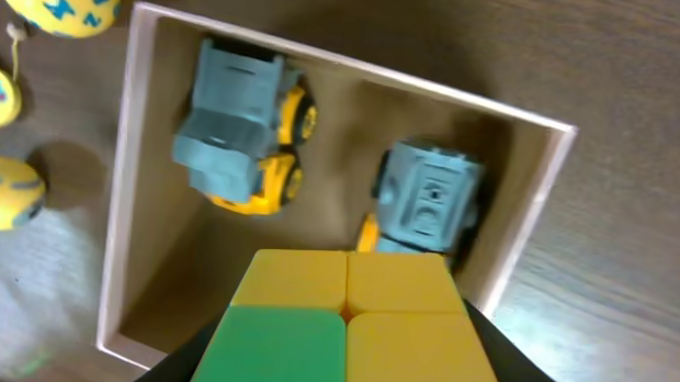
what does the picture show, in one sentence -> A wrist or gripper camera view looking down at an open box holding two toy vehicles, with a yellow and green block in the foreground and some yellow objects off to the left.
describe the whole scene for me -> A shallow open box sits on a dark wood-look surface with two grey and yellow toy vehicles inside. A block with yellow and green faces fills the bottom centre of the view, close to the camera, partly hiding the box. A few yellow objects sit outside the box along the left edge.
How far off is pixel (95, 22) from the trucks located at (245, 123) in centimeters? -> 14.9 centimeters.
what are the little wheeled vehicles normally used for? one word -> Play
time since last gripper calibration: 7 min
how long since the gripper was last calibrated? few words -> 7 minutes
